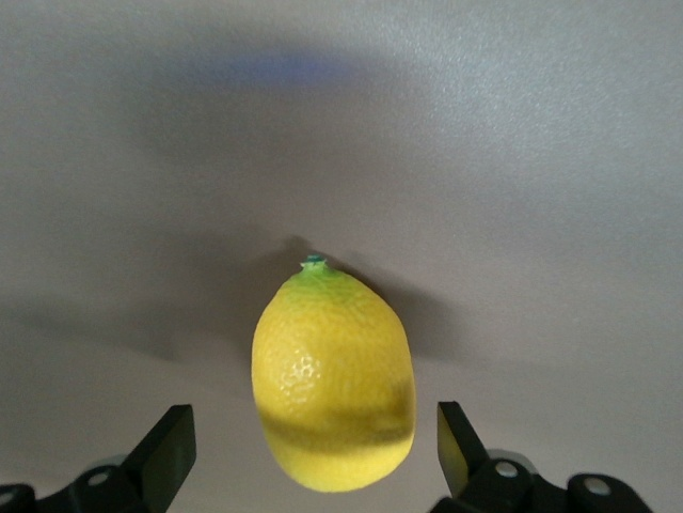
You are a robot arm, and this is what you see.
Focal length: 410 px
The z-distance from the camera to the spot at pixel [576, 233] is 16 centimeters.
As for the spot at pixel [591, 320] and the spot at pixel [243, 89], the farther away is the spot at pixel [591, 320].
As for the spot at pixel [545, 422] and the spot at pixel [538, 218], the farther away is the spot at pixel [545, 422].
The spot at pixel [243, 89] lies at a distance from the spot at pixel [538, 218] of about 12 centimeters.
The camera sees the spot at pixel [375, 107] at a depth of 14 centimeters.
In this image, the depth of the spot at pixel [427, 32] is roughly 13 centimeters.
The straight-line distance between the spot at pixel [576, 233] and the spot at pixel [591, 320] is 4 centimeters.
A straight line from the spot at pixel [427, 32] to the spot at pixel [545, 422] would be 17 centimeters long.
